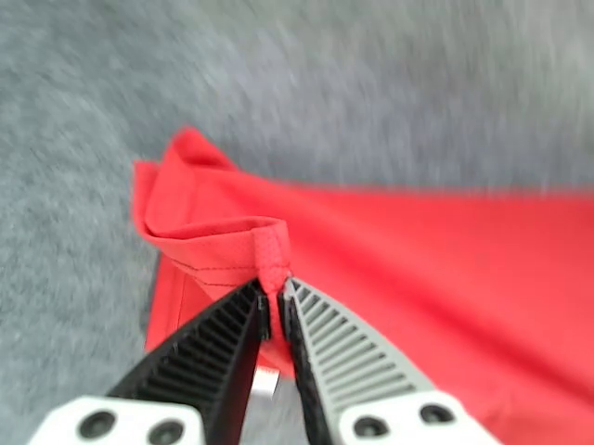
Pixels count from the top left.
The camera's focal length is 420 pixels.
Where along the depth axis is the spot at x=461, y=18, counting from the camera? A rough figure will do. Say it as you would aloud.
two hundred twenty-six millimetres
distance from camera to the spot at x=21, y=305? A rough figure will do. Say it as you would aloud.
two hundred forty-one millimetres
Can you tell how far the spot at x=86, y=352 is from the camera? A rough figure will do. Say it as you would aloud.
two hundred forty-seven millimetres
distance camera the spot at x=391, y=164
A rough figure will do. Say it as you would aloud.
two hundred thirty-five millimetres
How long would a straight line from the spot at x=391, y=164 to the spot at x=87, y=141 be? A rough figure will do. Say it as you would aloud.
one hundred sixty-seven millimetres
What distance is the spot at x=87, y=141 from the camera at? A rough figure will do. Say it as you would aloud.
two hundred twenty-nine millimetres
